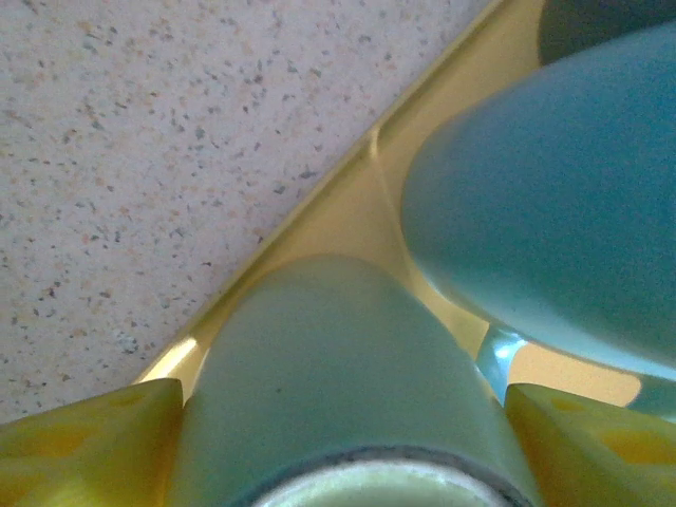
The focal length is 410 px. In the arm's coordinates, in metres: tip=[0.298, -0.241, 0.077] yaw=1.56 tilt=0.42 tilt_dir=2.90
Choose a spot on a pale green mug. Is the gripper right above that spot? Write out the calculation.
Pale green mug: pixel (327, 317)
Where the gripper would land: (343, 403)
Error right in the image ≈ -0.003 m
Error up in the image ≈ 0.021 m
Image right, in the arm's axes = (cos(yaw), sin(yaw)) = (cos(1.56), sin(1.56)) = (0.011, 1.000)
Image up, in the arm's axes = (-sin(yaw), cos(yaw)) = (-1.000, 0.011)
Move = error right × image right + error up × image up = -0.003 × (0.011, 1.000) + 0.021 × (-1.000, 0.011) = (-0.021, -0.003) m
New position = tip + move = (0.298, -0.241) + (-0.021, -0.003) = (0.277, -0.244) m
Length of the move = √((-0.021)² + (-0.003)²) = 0.021 m
Lined up (within 0.02 m)? 0.021 ≥ 0.02, so no
